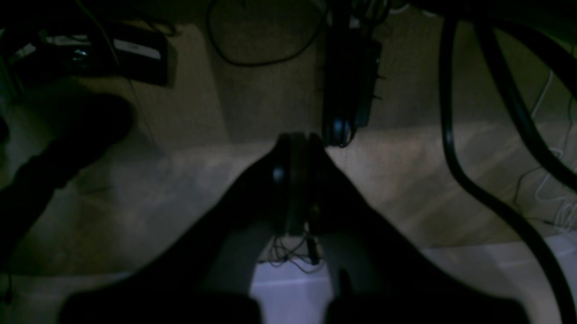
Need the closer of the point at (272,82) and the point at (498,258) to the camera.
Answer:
point at (272,82)
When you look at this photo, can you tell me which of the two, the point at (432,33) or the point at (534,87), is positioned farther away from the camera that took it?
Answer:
point at (534,87)
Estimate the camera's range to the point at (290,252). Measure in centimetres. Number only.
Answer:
106.7
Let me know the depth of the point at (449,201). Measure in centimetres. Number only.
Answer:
94.2
